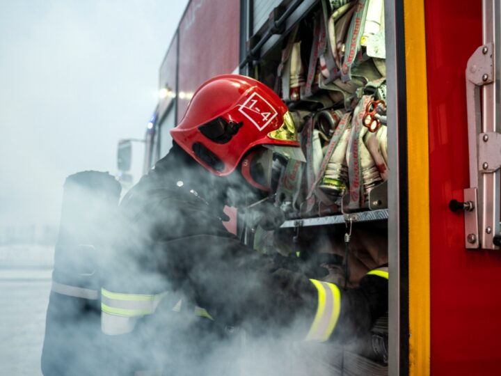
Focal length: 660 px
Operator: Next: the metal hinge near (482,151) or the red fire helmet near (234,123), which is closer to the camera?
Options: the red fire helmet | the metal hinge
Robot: the metal hinge
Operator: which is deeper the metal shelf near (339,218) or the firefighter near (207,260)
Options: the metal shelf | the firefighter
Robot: the metal shelf
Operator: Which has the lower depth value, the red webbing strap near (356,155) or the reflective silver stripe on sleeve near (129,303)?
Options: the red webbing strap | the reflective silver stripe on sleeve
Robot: the reflective silver stripe on sleeve
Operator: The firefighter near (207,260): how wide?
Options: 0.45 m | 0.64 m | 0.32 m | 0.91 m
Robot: 0.64 m
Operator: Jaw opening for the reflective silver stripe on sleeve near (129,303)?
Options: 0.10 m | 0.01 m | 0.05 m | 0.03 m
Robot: 0.05 m
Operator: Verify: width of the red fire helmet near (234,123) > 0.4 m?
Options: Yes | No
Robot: No
